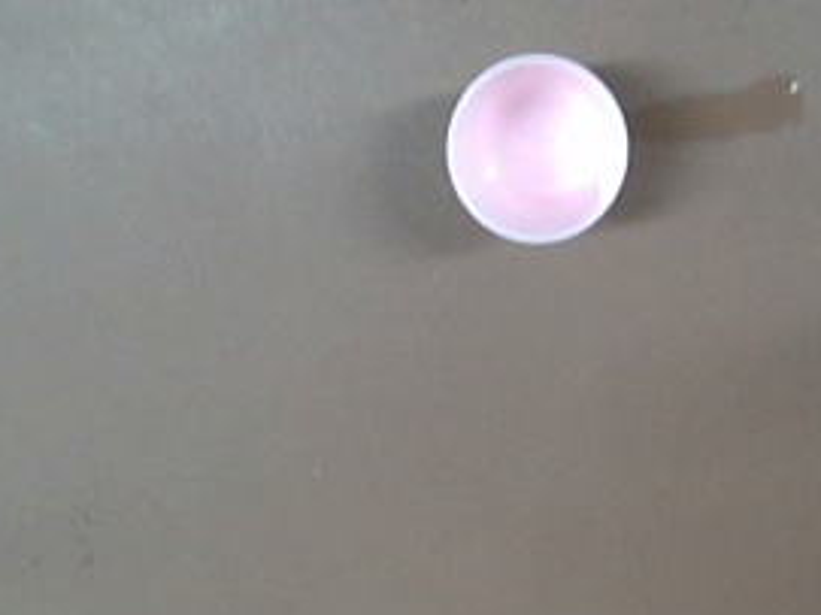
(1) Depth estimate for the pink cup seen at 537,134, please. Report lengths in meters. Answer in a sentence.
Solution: From where the picture was taken, the pink cup seen at 537,134 is about 0.541 meters away.
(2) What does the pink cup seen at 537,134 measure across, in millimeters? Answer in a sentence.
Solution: The breadth of the pink cup seen at 537,134 is about 80 millimeters.
